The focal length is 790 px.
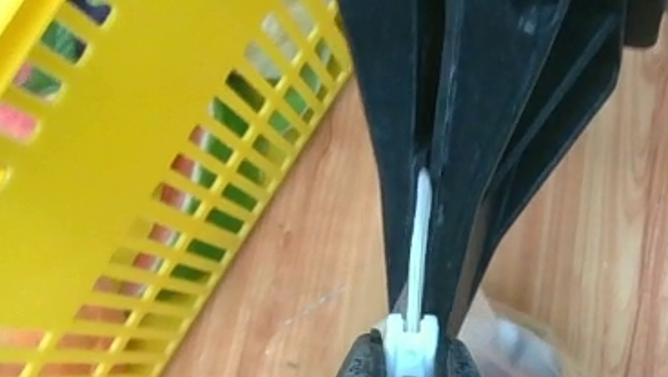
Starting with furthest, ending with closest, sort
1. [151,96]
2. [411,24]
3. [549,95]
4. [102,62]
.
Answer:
[151,96] → [102,62] → [549,95] → [411,24]

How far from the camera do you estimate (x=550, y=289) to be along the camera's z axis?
1.257 ft

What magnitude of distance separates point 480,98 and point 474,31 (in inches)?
0.46

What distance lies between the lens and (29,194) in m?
0.290

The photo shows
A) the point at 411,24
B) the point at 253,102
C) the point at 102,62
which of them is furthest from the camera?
the point at 253,102

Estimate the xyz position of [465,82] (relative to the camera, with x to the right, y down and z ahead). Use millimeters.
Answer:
(23, -18, 133)

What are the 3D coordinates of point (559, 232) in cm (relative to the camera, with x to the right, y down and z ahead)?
(11.6, 2.3, 39.0)

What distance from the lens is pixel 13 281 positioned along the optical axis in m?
0.305

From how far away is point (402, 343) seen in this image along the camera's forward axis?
133 mm

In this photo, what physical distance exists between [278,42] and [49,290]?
0.151 meters

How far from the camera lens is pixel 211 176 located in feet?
1.278

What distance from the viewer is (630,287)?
369mm

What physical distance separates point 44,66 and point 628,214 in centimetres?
27.0

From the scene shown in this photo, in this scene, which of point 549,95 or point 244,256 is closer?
point 549,95

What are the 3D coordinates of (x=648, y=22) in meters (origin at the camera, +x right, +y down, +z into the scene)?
(0.068, -0.036, 0.166)

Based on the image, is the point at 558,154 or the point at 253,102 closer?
the point at 558,154

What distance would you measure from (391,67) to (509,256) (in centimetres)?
27.4

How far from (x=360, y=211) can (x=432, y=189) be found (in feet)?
0.949

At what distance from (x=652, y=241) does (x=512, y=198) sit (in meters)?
0.229

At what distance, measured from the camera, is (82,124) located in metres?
0.296

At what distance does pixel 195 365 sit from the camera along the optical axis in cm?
44.3

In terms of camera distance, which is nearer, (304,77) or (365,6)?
(365,6)

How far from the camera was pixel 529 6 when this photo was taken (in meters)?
0.125
